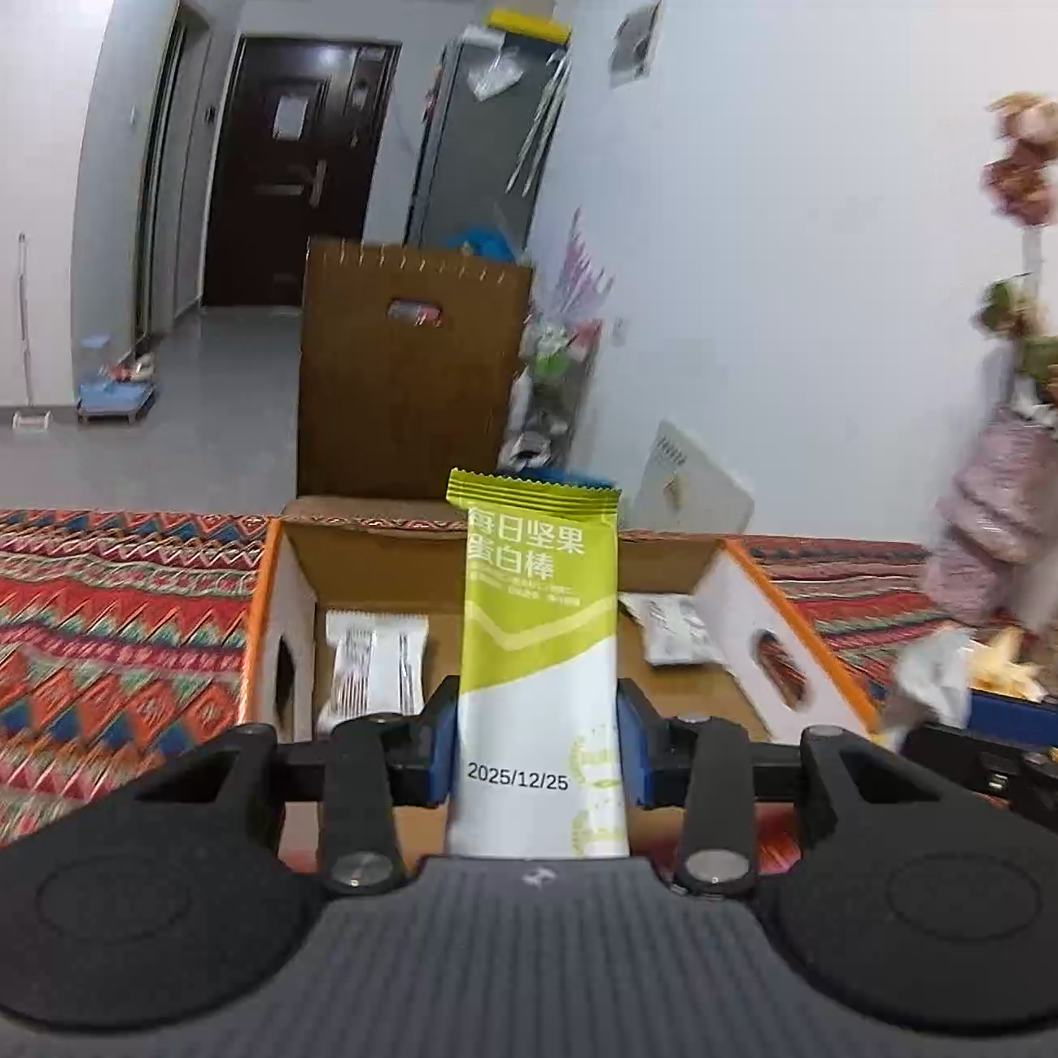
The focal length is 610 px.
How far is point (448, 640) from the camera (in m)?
0.379
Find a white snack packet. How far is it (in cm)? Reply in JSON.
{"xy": [376, 648], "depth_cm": 33.7}
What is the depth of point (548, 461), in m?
2.009
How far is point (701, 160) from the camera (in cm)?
127.1
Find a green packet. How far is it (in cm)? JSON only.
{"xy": [539, 780], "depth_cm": 12.2}
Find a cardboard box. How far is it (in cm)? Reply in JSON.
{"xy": [326, 560], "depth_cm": 36.1}
